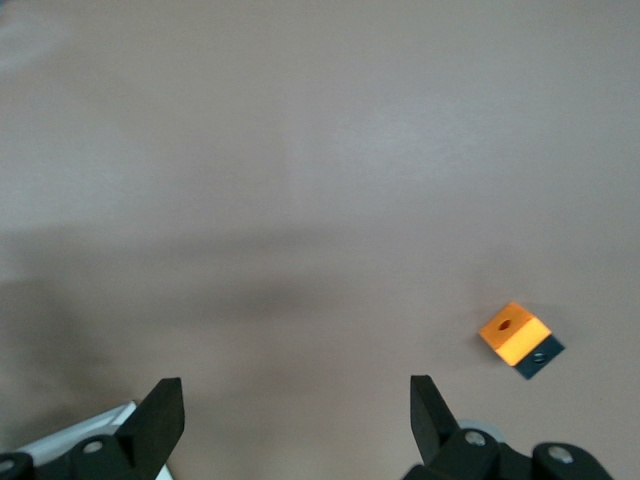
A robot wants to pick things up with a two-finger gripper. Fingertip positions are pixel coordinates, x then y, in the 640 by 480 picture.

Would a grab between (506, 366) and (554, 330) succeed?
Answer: Yes

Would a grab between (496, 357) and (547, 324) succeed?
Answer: Yes

